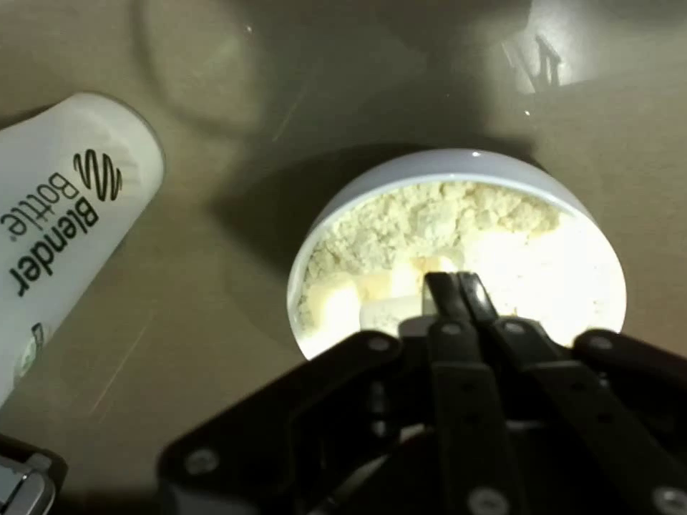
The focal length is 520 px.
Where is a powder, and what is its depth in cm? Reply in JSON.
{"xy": [476, 227], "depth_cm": 24.1}
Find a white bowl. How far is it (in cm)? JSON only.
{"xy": [445, 165], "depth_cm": 22.3}
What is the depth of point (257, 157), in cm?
29.6
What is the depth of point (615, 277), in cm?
23.6
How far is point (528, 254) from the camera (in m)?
0.243
